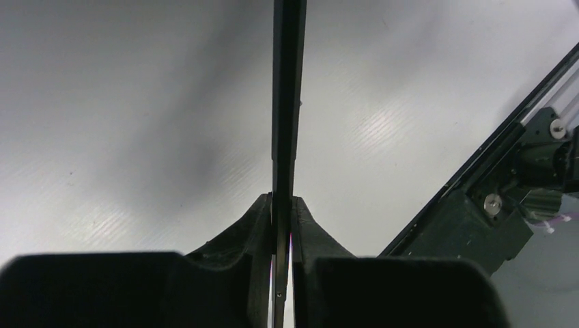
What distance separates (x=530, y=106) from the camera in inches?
17.08

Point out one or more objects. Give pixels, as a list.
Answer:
- shaft (287, 102)

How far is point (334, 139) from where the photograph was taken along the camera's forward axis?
357 mm

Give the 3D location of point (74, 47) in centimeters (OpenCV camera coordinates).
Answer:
(-21.7, -11.9, 29.0)

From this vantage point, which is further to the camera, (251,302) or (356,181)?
(356,181)

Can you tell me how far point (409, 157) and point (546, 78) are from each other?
0.271 metres

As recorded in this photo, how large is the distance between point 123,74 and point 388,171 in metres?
0.319

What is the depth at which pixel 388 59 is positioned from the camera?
37.7 cm

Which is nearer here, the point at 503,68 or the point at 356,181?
the point at 356,181

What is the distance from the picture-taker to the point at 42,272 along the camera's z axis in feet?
0.106

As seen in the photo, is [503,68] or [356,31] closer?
[356,31]

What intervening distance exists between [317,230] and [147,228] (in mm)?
265

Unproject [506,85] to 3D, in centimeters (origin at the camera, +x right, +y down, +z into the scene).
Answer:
(31.1, -12.0, 42.7)

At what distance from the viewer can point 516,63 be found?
0.431 m

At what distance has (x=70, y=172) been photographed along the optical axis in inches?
11.34

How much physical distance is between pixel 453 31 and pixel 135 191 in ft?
1.469

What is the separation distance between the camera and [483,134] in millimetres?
415

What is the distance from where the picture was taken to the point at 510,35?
42.8cm
